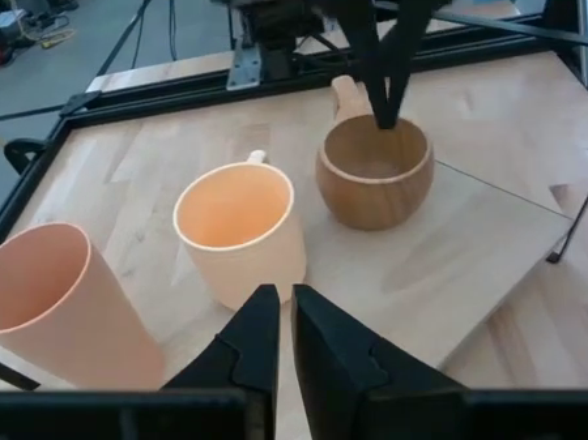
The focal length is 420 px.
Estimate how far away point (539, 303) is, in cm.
33.0
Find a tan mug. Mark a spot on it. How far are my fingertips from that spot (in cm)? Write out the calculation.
Where the fingertips would meet: at (285, 306), depth ≈ 11.0 cm
Tan mug: at (376, 170), depth ≈ 37.8 cm
Forward = object depth - fingertip depth = 37.8 - 11.0 = 26.8 cm
Right of the fingertips ≈ 10.7 cm
Down from the fingertips ≈ -7.5 cm
Total distance = √(forward² + right² + down²) = √(26.8² + 10.7² + (-7.5)²) = 29.8 cm
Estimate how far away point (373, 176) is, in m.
0.373
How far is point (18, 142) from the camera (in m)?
0.648
